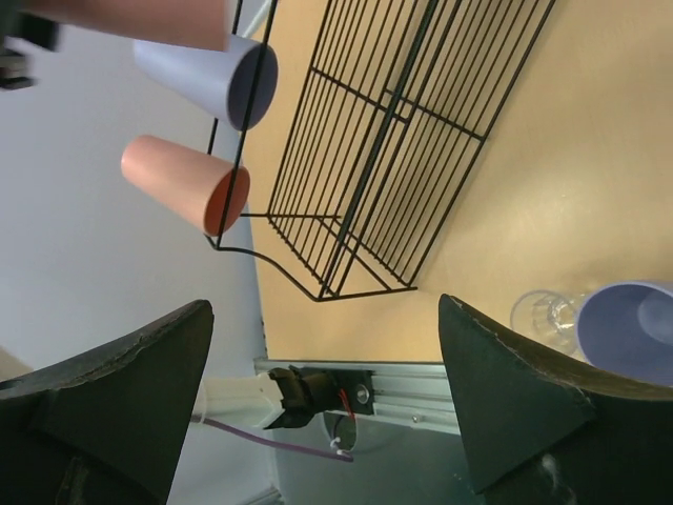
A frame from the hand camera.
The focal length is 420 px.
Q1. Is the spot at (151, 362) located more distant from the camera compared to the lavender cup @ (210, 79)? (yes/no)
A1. No.

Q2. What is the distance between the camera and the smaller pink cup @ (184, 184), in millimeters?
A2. Roughly 431mm.

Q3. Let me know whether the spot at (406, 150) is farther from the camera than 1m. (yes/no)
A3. No.

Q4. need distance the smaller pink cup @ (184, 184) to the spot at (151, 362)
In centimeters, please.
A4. Best guess: 36.2cm.

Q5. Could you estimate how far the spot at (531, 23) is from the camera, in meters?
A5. It's about 0.426m away.

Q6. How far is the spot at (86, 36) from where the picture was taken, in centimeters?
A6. That's 83.3cm.

